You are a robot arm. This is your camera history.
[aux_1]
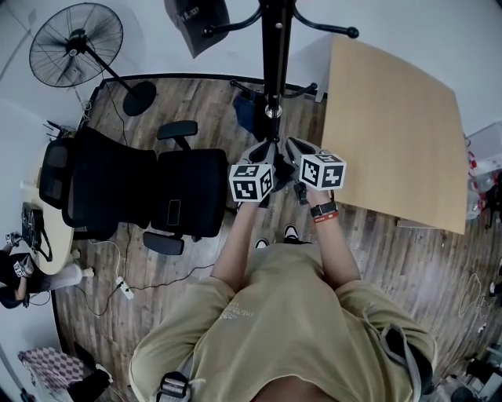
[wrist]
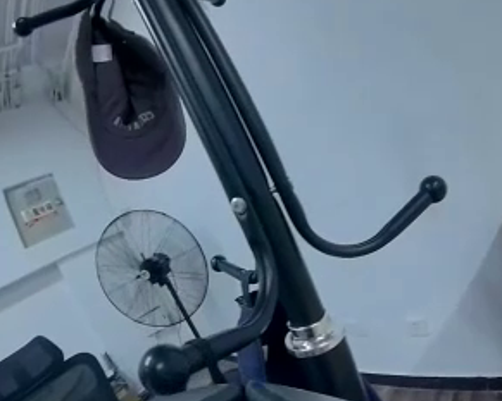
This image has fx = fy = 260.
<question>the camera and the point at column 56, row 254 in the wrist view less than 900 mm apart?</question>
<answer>Nope.</answer>
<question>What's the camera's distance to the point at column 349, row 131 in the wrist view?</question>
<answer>934 mm.</answer>
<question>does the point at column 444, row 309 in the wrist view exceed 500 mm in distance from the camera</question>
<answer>Yep.</answer>
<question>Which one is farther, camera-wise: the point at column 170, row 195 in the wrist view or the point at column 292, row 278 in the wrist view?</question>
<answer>The point at column 170, row 195 in the wrist view.</answer>
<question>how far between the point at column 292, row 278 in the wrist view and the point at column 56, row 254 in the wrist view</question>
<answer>2424 mm.</answer>
